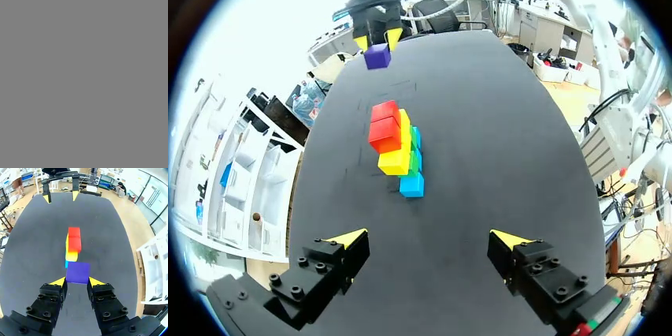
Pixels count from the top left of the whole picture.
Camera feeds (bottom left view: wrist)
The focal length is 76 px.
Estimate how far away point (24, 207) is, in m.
1.45
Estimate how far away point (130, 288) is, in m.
0.26
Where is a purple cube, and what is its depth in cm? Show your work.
Location: (77, 273)
Edge pixels: (66, 271), (89, 274)
Apparent size = sqrt((89 - 66)^2 + (274 - 271)^2) = 23 px
Actual size ≈ 3.0 cm
Depth = focal length * actual size / apparent size = 76 * 3.0 / 23 = 9.9 cm
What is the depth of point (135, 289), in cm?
26.2
